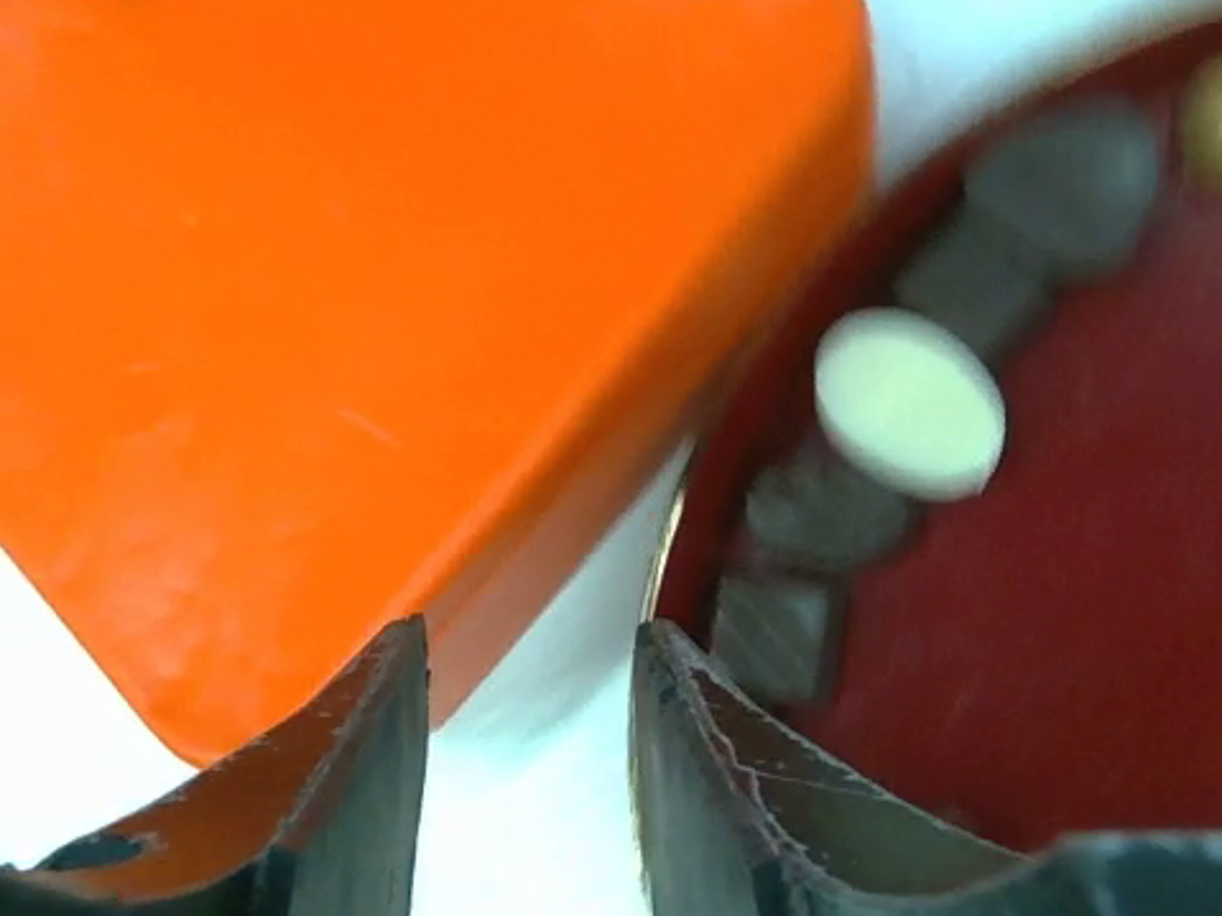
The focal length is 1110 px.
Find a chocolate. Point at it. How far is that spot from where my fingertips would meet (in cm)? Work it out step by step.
Where the fingertips would meet: at (528, 640), depth ≈ 15.0 cm
Chocolate: at (1067, 179), depth ≈ 20.9 cm
Ahead = object depth - fingertip depth = 20.9 - 15.0 = 5.9 cm
Right of the fingertips ≈ 10.2 cm
Down from the fingertips ≈ -8.1 cm
Total distance = √(ahead² + right² + down²) = √(5.9² + 10.2² + (-8.1)²) = 14.3 cm
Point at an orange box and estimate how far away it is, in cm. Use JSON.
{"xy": [325, 205], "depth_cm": 20.7}
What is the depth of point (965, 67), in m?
0.24
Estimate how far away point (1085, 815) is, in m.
0.21
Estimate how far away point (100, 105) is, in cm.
22.5
